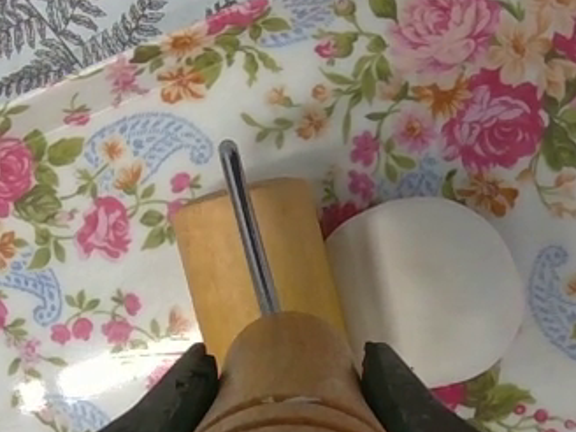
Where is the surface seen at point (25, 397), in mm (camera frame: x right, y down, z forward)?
(-87, 60, 248)

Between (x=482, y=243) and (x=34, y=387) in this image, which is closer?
(x=482, y=243)

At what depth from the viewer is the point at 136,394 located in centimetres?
24.5

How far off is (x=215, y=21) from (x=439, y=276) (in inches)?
3.94

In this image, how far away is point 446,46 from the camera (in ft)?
0.76

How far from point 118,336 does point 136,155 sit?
0.06m

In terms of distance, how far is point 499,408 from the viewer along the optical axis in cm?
23.5

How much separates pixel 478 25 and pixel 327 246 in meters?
0.08

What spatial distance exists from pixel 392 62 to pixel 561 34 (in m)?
0.05

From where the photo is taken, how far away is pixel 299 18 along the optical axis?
0.769 feet

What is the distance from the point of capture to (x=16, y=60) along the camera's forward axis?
245 mm

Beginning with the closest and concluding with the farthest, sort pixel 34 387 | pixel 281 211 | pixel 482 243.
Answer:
1. pixel 281 211
2. pixel 482 243
3. pixel 34 387

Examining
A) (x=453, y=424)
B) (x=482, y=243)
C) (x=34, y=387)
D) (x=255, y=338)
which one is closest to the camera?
(x=453, y=424)

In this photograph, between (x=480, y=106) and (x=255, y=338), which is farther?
(x=480, y=106)

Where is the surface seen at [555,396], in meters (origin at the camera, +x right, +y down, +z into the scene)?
(0.084, 0.056, 0.233)

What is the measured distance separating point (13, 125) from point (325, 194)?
101 millimetres

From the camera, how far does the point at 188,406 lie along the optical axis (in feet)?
0.36

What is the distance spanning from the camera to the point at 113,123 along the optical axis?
242mm

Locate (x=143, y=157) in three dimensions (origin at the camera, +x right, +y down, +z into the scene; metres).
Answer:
(-0.045, -0.018, 0.241)

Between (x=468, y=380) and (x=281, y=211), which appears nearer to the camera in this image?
(x=281, y=211)

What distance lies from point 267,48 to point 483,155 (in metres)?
0.07

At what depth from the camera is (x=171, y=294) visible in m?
0.24

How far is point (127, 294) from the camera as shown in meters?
0.24
